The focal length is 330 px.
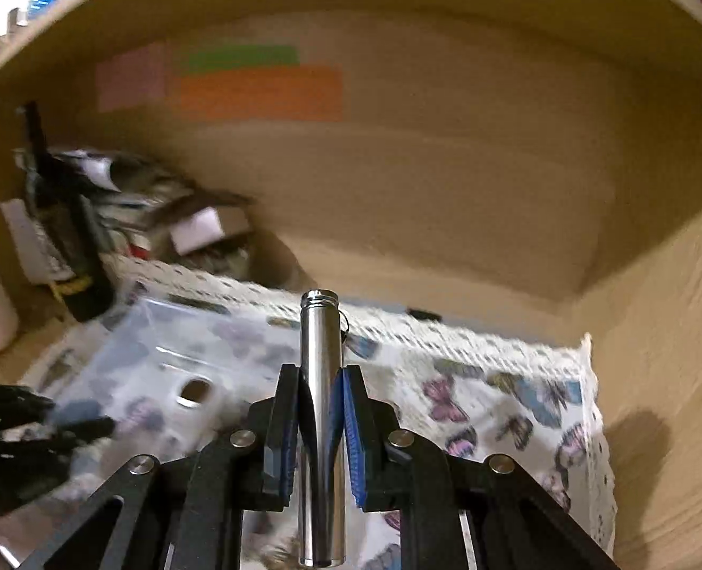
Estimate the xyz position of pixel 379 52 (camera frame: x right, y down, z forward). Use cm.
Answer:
(3.4, -22.6, 26.1)

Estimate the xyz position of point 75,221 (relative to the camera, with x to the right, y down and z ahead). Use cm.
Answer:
(-31.4, -7.8, 27.5)

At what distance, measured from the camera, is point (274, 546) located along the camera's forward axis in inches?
6.70

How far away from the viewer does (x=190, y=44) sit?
0.278 metres

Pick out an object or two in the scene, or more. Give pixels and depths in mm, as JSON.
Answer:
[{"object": "shiny metal tube", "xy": [319, 347], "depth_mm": 116}]

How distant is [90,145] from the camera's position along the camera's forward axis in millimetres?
382

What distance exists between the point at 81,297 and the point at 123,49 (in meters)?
0.349

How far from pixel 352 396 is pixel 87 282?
1.265ft

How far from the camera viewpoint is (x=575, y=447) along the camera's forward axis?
23.5 centimetres

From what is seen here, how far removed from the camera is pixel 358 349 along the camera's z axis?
0.331m

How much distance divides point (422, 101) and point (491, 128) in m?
0.073

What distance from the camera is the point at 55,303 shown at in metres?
0.342

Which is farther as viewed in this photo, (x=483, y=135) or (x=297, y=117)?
(x=297, y=117)

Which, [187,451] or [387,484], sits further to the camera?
[187,451]

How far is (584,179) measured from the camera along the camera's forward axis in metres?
0.273

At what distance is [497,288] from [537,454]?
0.670 feet

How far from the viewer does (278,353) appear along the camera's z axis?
314mm

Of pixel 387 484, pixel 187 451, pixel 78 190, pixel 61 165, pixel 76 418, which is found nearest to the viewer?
pixel 387 484
